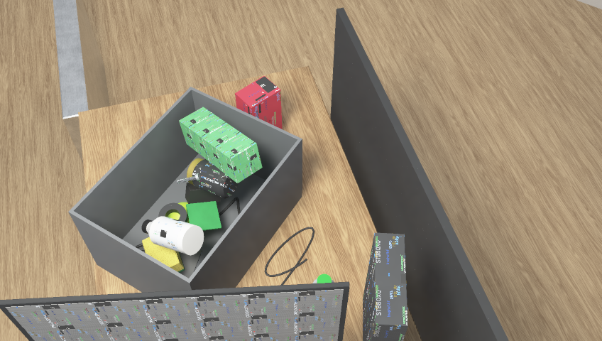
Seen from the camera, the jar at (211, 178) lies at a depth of 1.4m.
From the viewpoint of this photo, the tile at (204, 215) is 1.4m away.
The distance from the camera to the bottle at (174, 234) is 1.3m.
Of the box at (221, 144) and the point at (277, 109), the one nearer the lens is the box at (221, 144).
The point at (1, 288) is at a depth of 2.4m.
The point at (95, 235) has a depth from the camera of 1.3m.
